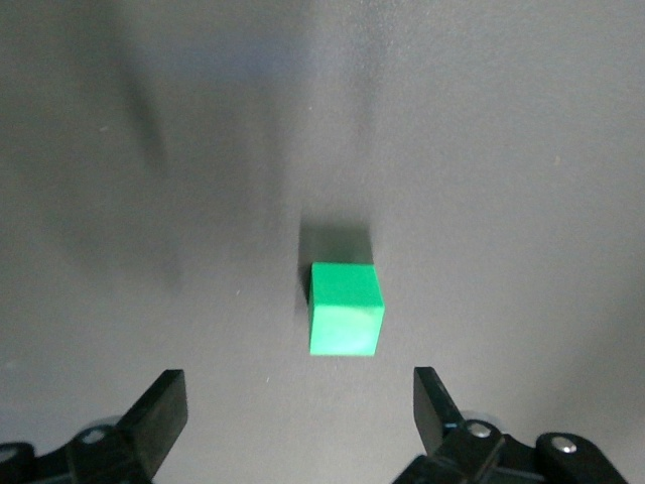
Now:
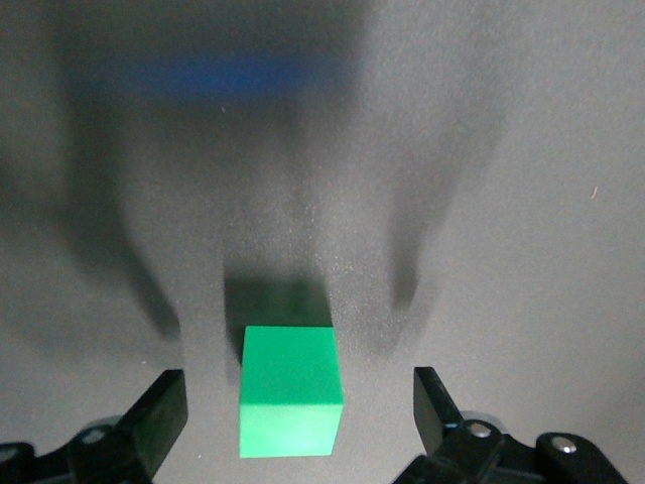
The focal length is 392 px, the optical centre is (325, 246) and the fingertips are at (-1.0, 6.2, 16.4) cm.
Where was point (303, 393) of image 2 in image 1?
[356, 301]
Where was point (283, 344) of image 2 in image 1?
[340, 274]
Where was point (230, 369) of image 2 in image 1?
[298, 301]
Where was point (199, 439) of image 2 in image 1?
[268, 363]
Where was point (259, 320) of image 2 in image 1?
[322, 258]
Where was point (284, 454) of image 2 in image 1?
[341, 352]
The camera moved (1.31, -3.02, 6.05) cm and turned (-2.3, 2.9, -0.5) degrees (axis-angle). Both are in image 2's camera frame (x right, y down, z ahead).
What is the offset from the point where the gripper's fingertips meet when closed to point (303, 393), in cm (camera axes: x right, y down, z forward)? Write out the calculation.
Same point in image 1: (356, 301)
Lens distortion: small
Corrected for the turn = (356, 301) rotated by (2.3, -2.9, 0.5) degrees = (336, 285)
Parallax in y = 285 - 393 = -108 px
Pixels from centre = 285 - 246 = 39 px
Depth = (focal length * move down - pixels from centre * move ahead) / parallax = (392 * (-3.02) - 39 * 6.05) / (-108) = (-1183.84 - 235.95) / (-108) = -1419.79 / (-108) = 13.1 cm
Right of the camera = (x - centre x) * depth / focal length = (303 - 325) * 13.1 / 392 = -0.7 cm
Down from the camera = (y - centre y) * depth / focal length = (393 - 246) * 13.1 / 392 = 4.9 cm
Offset = (right, down, depth) - fingertips = (-0.7, 4.9, 13.1) - (-1.0, 6.2, 16.4) = (0.3, -1.3, -3.3) cm
Between the fingers? maybe
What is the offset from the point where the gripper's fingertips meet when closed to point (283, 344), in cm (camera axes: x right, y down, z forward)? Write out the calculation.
Same point in image 1: (340, 274)
Lens distortion: small
Corrected for the turn = (340, 274) rotated by (2.3, -2.9, 0.5) degrees = (320, 258)
Parallax in y = 258 - 344 = -86 px
Pixels from centre = 258 - 246 = 12 px
Depth = (focal length * move down - pixels from centre * move ahead) / parallax = (392 * (-3.02) - 12 * 6.05) / (-86) = (-1183.84 - 72.6) / (-86) = -1256.44 / (-86) = 14.6 cm
Right of the camera = (x - centre x) * depth / focal length = (283 - 325) * 14.6 / 392 = -1.6 cm
Down from the camera = (y - centre y) * depth / focal length = (344 - 246) * 14.6 / 392 = 3.6 cm
Offset = (right, down, depth) - fingertips = (-1.6, 3.6, 14.6) - (-1.0, 6.2, 16.4) = (-0.6, -2.6, -1.8) cm
Between the fingers? no
